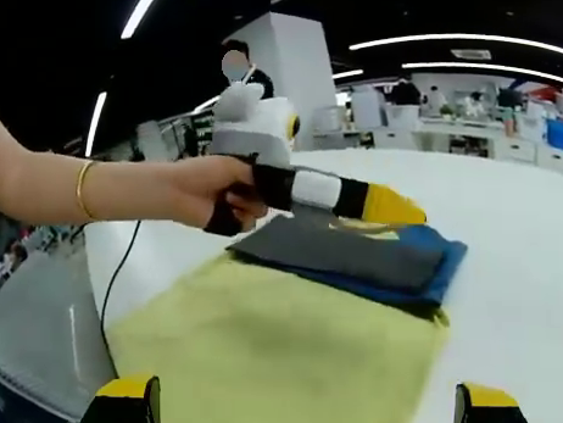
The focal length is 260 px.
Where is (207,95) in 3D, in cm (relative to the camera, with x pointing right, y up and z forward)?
(-149.7, 239.6, 474.2)

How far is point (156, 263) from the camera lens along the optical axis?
471 mm

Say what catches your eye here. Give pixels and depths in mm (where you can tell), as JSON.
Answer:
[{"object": "garment", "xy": [290, 377], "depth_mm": 181}, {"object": "white table", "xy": [558, 268]}]

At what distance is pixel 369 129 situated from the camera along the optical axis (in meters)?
2.413

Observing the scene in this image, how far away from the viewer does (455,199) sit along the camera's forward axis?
427 millimetres

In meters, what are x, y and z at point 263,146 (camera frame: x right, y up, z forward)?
(-0.014, 0.052, 0.203)

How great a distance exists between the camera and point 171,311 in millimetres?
308

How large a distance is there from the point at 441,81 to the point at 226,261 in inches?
244.09

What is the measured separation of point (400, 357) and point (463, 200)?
1.265 ft

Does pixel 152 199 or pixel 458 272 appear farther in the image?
pixel 458 272

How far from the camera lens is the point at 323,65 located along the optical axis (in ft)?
11.044

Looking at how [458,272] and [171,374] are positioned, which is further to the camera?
[458,272]

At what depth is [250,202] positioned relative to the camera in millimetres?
224

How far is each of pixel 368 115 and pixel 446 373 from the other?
266.7 cm

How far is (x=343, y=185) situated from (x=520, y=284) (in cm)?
23.7

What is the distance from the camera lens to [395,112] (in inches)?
89.03

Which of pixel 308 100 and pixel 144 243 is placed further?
pixel 308 100

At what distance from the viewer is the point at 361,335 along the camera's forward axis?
0.672 ft
